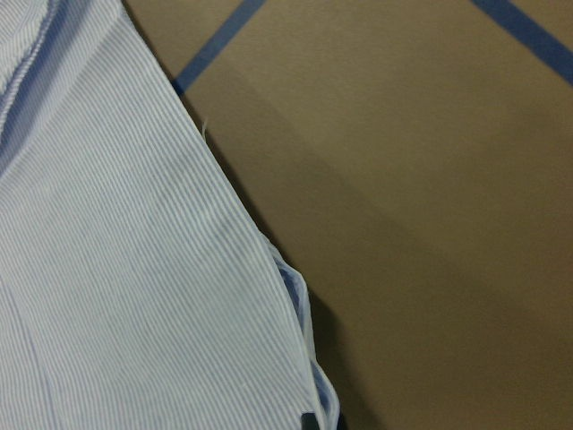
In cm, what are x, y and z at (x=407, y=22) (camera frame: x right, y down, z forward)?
(5.4, -8.7, 18.8)

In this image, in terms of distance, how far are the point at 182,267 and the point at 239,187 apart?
0.050 m

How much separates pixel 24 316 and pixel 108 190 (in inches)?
3.66

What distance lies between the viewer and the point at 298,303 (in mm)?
191

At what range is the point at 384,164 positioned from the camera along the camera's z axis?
0.187 m

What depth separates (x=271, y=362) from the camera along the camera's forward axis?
194 millimetres

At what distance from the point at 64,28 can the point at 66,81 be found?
0.032 meters

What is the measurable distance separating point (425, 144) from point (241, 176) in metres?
0.088

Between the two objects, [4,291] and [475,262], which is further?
[4,291]

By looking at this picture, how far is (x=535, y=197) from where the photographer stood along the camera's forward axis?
16.8cm

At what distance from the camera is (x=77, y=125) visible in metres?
0.237

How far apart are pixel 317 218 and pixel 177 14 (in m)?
0.135

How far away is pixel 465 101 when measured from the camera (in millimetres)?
179

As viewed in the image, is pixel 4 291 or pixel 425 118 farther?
pixel 4 291

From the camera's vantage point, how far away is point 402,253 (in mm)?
182

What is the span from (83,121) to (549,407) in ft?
0.869

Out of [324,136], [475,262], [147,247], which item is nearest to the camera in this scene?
[475,262]

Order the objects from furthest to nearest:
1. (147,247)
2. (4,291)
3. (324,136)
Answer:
(4,291) → (147,247) → (324,136)

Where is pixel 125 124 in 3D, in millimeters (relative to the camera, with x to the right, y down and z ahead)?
(-89, -49, 227)

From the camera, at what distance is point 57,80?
0.243 m

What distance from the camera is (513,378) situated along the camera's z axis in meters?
0.166

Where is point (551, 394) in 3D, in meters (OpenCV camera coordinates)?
(0.104, 0.071, 0.162)

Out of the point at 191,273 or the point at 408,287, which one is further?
the point at 191,273
